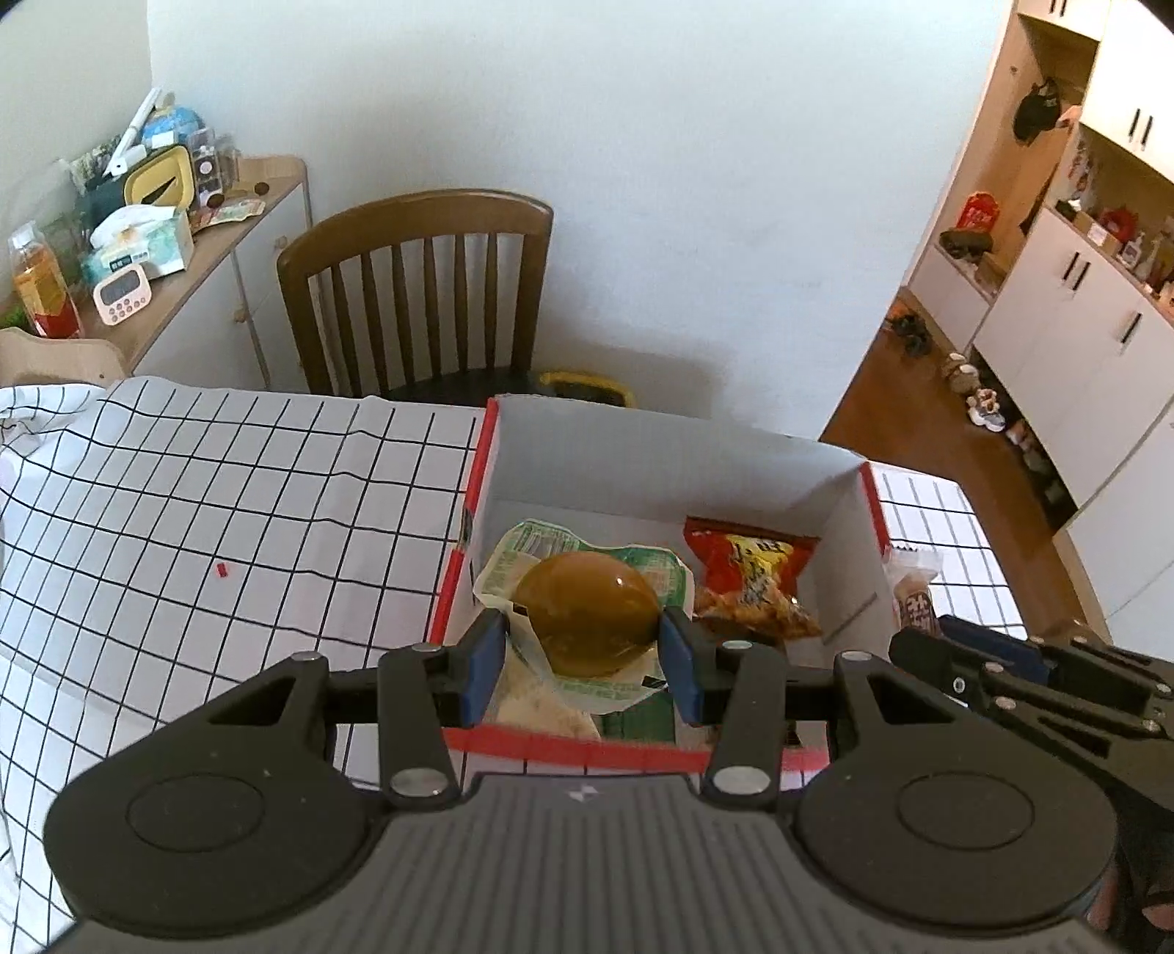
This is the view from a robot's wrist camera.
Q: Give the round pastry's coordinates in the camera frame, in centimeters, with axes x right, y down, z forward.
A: 0.3, 3.2, 14.2
